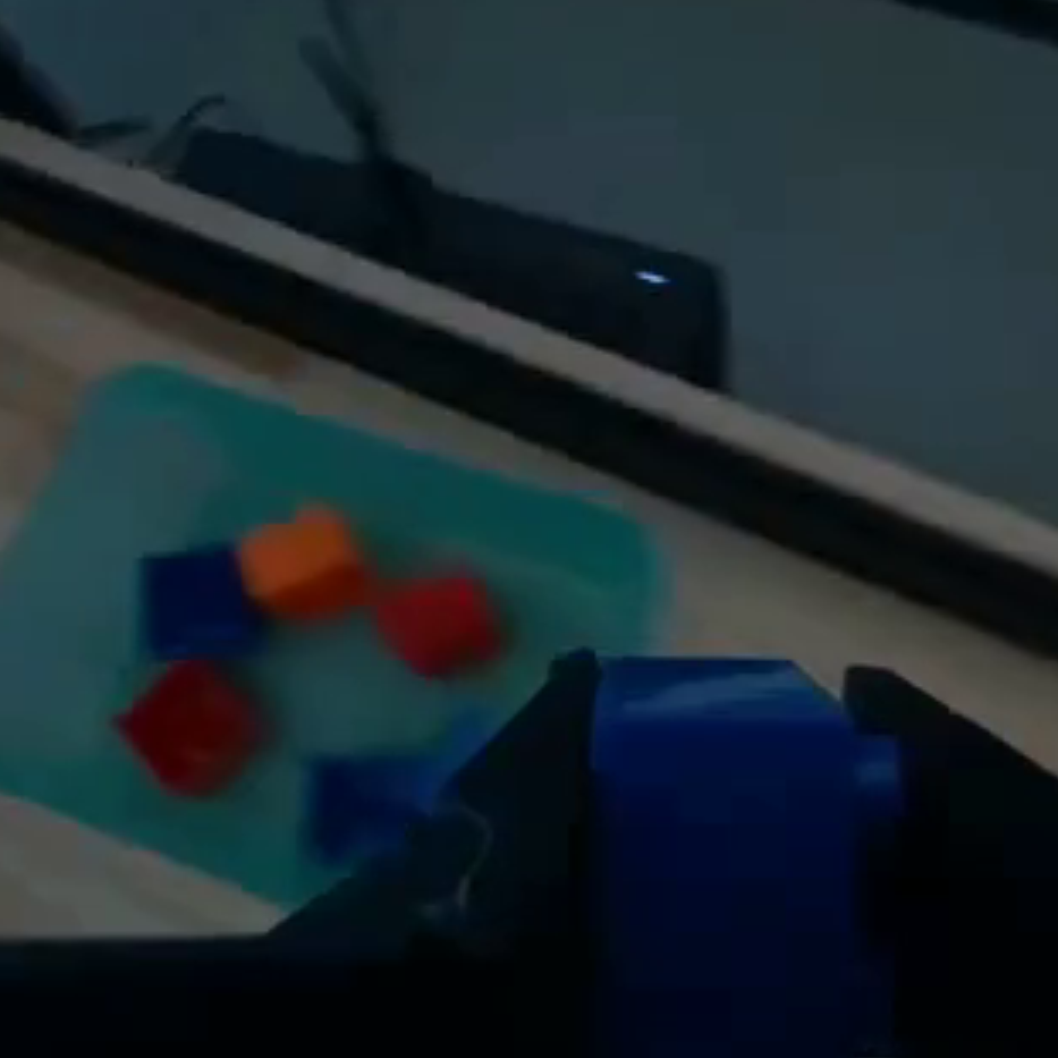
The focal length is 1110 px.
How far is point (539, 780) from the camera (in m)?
0.078
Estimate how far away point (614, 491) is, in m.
0.370
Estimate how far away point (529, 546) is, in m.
0.344
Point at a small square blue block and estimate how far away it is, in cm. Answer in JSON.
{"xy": [202, 614], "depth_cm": 34.3}
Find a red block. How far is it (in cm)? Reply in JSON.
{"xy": [195, 729], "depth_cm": 33.1}
